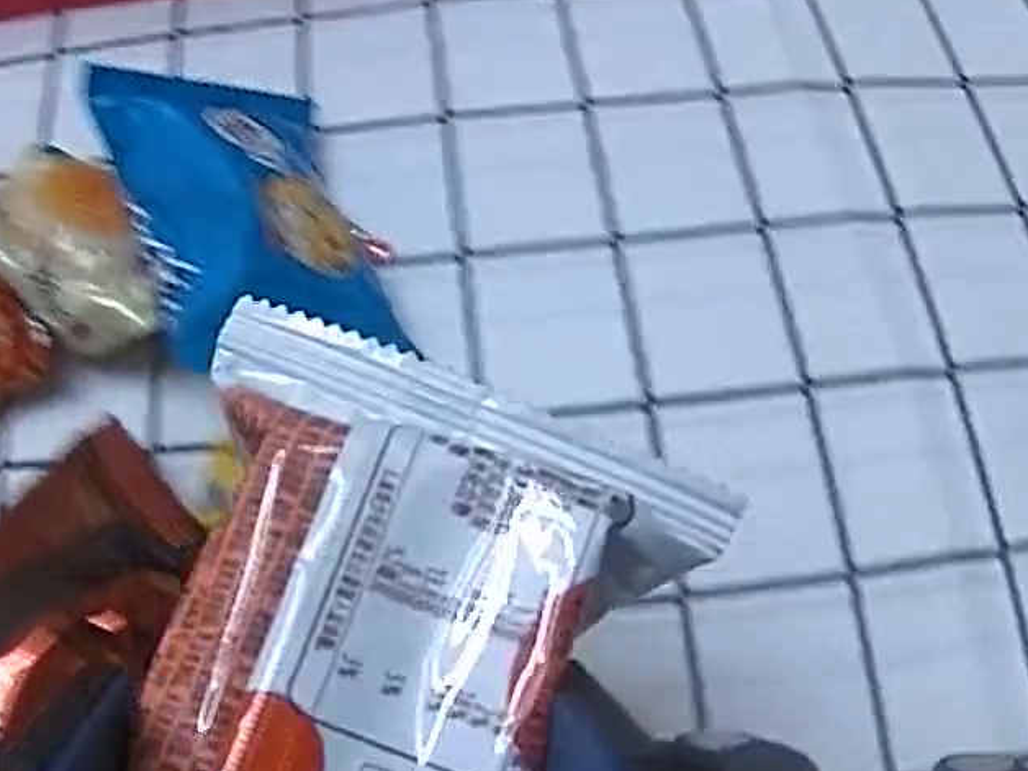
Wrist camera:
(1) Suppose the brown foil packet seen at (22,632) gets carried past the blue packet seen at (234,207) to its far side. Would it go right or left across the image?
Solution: Right
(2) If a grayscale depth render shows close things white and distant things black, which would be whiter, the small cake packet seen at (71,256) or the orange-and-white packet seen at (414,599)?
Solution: The orange-and-white packet
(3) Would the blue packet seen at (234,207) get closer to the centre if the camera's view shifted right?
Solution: No
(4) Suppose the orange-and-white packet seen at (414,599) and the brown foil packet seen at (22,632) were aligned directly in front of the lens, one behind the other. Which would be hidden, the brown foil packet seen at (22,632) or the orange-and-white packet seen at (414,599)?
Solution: The brown foil packet
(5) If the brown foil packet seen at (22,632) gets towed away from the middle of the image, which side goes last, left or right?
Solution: Right
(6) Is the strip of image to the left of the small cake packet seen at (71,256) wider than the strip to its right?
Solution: No
